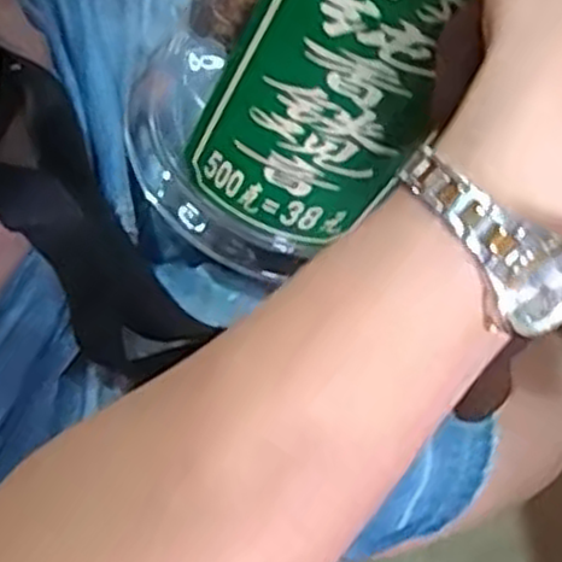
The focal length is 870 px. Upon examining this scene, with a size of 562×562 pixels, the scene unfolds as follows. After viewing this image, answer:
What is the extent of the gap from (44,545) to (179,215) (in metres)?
0.26

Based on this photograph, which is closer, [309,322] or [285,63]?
[309,322]

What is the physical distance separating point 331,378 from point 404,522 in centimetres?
31.4

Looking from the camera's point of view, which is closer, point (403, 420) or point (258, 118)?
point (403, 420)

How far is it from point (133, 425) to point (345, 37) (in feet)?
0.60

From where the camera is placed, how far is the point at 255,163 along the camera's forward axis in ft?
1.33

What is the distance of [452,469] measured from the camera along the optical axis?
48.7cm

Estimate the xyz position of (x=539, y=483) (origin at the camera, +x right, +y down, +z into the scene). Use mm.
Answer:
(153, 118, 545)

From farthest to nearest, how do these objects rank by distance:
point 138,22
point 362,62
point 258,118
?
point 138,22, point 258,118, point 362,62

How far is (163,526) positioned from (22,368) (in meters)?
0.25

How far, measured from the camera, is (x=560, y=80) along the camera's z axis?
0.681 ft

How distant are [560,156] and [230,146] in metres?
0.22

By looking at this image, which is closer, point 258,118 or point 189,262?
point 258,118

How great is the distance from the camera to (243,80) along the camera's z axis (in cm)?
37.3

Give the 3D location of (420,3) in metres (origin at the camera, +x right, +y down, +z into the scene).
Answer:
(0.050, -0.100, 0.307)

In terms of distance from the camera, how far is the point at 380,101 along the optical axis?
13.83 inches

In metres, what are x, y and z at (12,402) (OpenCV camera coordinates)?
(-0.133, 0.059, 0.427)

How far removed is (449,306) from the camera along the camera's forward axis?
0.20 metres

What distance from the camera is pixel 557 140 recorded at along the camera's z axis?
8.11 inches

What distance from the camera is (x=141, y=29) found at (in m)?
0.51

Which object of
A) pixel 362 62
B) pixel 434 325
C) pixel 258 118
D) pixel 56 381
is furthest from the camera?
pixel 56 381

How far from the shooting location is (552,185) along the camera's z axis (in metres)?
0.21

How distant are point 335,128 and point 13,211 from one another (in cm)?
14.1
